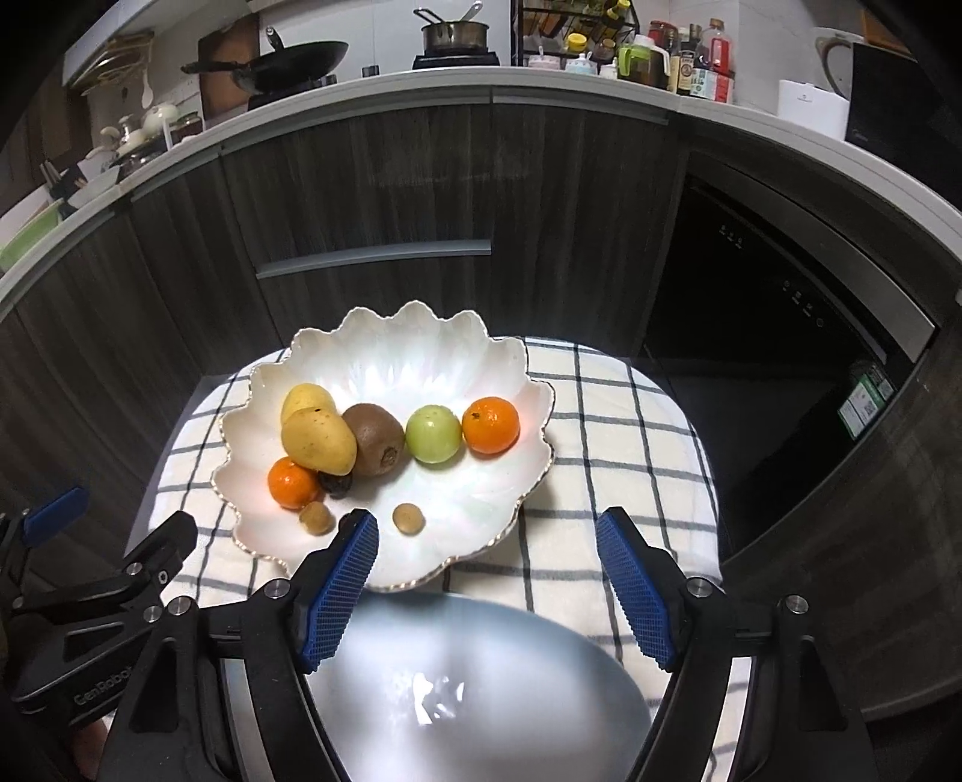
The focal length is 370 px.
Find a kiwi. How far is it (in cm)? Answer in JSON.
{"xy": [379, 435], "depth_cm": 28.5}
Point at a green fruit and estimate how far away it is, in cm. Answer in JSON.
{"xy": [432, 435], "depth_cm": 29.6}
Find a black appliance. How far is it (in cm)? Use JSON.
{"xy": [783, 343], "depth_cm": 40.3}
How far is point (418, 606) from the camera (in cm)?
23.2
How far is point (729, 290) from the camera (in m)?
0.521
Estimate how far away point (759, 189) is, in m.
0.375
